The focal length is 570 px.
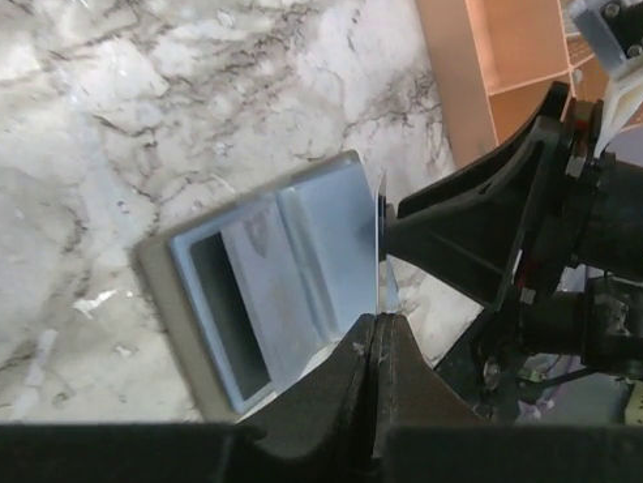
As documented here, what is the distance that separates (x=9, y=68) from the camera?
0.766 ft

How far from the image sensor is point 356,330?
12.5cm

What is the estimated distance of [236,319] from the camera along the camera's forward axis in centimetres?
28.5

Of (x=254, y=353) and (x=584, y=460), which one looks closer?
(x=584, y=460)

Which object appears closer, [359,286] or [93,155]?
[93,155]

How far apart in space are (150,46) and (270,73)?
71mm

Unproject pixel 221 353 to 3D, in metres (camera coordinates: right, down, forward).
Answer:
(-0.047, 0.054, 0.279)

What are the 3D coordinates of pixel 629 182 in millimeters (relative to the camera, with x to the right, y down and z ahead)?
(146, -28, 250)

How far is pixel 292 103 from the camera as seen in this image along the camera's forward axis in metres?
0.337

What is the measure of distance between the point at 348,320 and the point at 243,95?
0.463 ft

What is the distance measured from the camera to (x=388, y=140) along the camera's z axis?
404 mm

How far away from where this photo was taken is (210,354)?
10.90 inches

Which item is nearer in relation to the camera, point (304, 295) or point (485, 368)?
point (304, 295)

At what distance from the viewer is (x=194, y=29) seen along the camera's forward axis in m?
0.292

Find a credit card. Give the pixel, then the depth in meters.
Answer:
(378, 238), 0.328 meters

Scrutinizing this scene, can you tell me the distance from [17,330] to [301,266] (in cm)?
14.0

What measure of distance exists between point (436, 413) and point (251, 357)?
0.220 meters

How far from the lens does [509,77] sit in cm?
46.0
